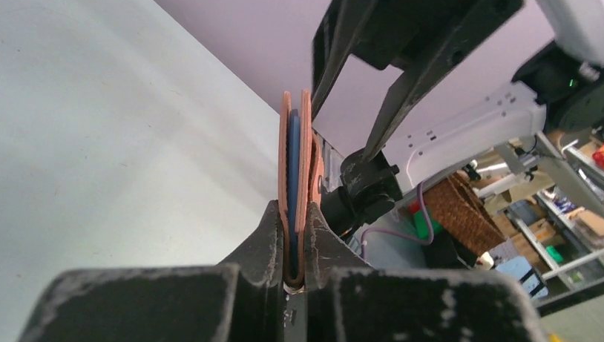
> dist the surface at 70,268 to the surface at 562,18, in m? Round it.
It comes to 0.48 metres.
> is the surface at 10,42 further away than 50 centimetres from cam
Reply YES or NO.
NO.
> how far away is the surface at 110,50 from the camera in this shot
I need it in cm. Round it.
The surface at 110,50 sits about 41 centimetres away.
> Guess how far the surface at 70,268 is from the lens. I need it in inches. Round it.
The surface at 70,268 sits about 9 inches away.
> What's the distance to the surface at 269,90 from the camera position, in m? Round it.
0.73 metres from the camera.
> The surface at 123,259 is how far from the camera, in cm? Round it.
It's 26 centimetres away.
